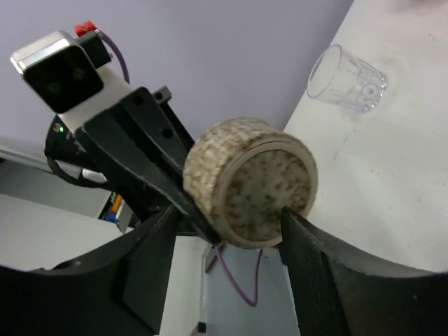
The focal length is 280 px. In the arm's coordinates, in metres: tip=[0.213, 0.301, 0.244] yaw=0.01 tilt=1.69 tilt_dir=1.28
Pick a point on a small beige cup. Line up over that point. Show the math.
Small beige cup: pixel (248, 169)
Spot straight below the gripper: (227, 205)
Offset right in the image ≈ 0.024 m
Offset up in the image ≈ 0.000 m
Image right, in the arm's axes = (cos(yaw), sin(yaw)) = (cos(0.01), sin(0.01)) = (1.000, 0.010)
Image up, in the arm's axes = (-sin(yaw), cos(yaw)) = (-0.010, 1.000)
Move = offset right · image right + offset up · image up = 0.024 · (1.000, 0.010) + 0.000 · (-0.010, 1.000) = (0.024, 0.000) m
Goal = tip + move = (0.213, 0.301) + (0.024, 0.000) = (0.237, 0.301) m
Length of the move = √(0.024² + 0.000²) = 0.024 m
Already lined up (within 0.02 m)? 0.024 ≥ 0.02, so no
